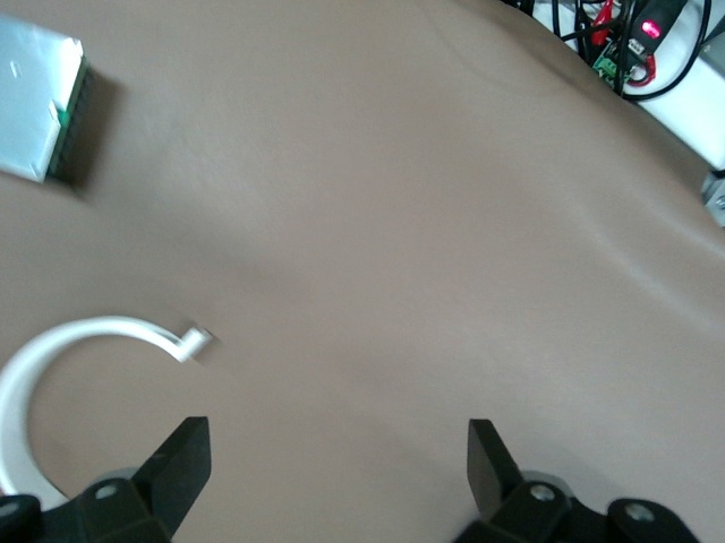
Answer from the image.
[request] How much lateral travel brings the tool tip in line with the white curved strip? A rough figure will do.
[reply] The sideways correction needed to align the end effector with the white curved strip is 10 inches left.
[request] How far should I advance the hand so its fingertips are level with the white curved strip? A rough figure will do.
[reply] The forward offset of the white curved strip from the gripper's fingertips along the approach axis is 6 inches.
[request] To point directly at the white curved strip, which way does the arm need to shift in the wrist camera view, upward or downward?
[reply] To point right at the white curved strip, the image-frame shift for the gripper is down.
